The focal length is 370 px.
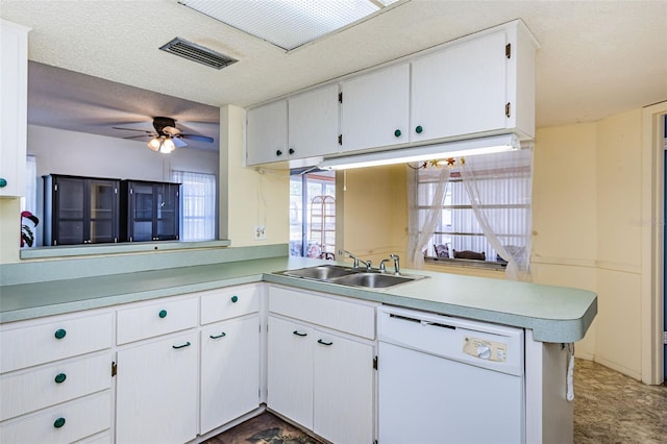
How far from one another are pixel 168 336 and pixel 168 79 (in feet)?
5.09

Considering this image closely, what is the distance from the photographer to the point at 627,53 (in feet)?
6.40

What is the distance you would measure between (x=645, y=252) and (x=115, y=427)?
370cm

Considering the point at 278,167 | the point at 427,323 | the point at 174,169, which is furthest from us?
the point at 174,169

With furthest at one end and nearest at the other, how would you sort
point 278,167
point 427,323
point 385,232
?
point 385,232 → point 278,167 → point 427,323

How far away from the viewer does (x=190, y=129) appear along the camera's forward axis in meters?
4.95

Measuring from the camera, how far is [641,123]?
2.92 metres

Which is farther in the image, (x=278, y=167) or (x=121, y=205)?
(x=121, y=205)

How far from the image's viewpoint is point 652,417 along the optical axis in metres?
2.41

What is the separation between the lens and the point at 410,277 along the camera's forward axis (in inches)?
86.1

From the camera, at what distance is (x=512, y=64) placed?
1.66m

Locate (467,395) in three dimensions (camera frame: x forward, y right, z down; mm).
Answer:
(1503, 537, 696)

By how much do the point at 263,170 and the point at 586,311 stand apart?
246cm

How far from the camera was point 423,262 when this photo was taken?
4.55 m

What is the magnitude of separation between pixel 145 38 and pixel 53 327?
1376mm

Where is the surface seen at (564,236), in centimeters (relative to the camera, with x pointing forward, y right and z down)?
(350, 216, 13)

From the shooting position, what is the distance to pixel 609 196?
3.20 meters

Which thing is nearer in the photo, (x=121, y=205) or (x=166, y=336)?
(x=166, y=336)

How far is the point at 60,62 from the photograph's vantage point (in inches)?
81.9

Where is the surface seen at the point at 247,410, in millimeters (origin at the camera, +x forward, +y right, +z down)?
(2238, -514, 1124)

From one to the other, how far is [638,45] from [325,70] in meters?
1.60

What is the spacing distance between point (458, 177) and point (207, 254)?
2915 mm

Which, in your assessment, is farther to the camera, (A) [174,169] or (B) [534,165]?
(A) [174,169]
